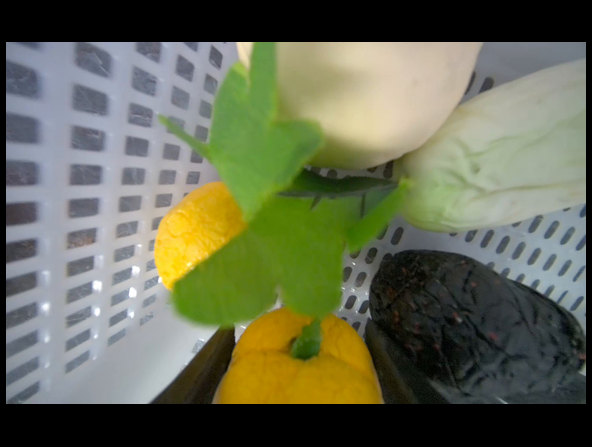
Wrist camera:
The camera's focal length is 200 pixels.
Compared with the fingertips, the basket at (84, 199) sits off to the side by 7 cm left.
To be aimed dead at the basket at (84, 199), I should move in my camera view up.
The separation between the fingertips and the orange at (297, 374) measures 3 cm.
